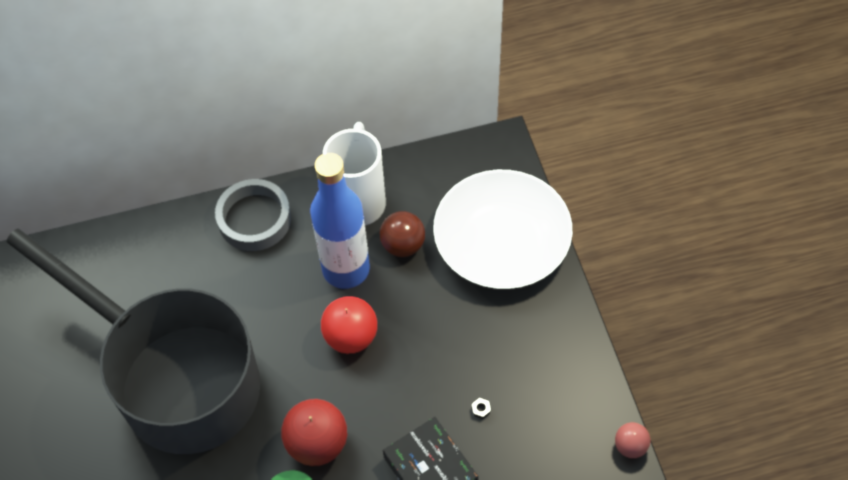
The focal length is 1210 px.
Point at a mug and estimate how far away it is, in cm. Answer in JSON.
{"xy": [358, 160], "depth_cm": 154.9}
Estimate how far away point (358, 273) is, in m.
1.493
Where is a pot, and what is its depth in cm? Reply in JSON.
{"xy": [168, 360], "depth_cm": 146.4}
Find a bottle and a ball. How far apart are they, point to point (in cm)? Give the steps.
Bottle: pixel (339, 226), depth ~ 139.0 cm
Ball: pixel (632, 440), depth ~ 136.3 cm
Gap in the image plane ~ 40.9 cm
Depth gap = 139.0 - 136.3 = 2.7 cm
Straight-line distance = sqrt(gap in the image plane**2 + depth gap**2) = sqrt(40.9**2 + 2.7**2) = 41.0 cm
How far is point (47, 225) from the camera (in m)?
1.783
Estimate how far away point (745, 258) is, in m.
2.222
